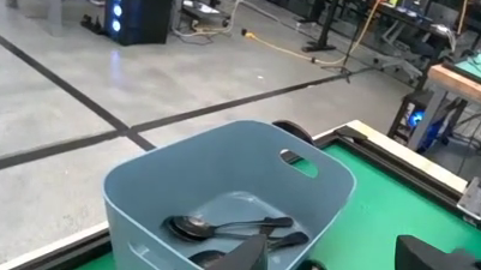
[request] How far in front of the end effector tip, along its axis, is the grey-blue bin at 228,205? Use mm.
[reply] 404 mm from the fingertips.
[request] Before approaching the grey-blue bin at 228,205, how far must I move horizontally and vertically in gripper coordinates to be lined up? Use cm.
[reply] Shift 10.7 cm left and 15.7 cm down.
